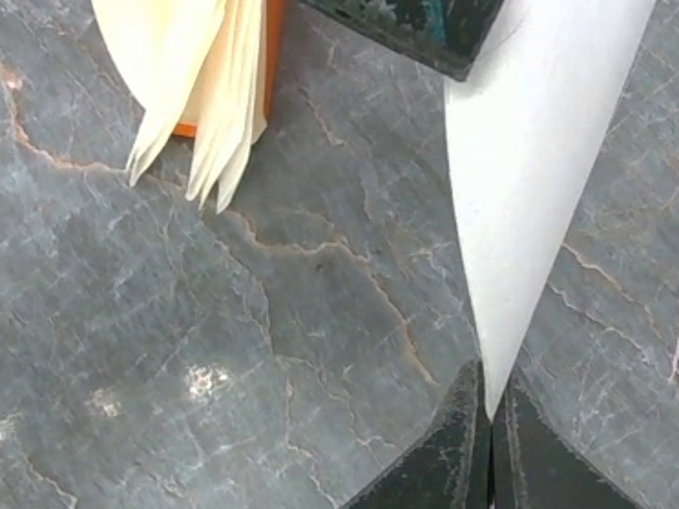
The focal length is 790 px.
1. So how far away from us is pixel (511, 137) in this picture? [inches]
5
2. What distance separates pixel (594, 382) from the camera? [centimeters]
36
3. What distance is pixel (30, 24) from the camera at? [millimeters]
402
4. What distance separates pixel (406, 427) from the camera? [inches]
14
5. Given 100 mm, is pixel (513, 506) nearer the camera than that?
yes
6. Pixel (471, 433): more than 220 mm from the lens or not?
no
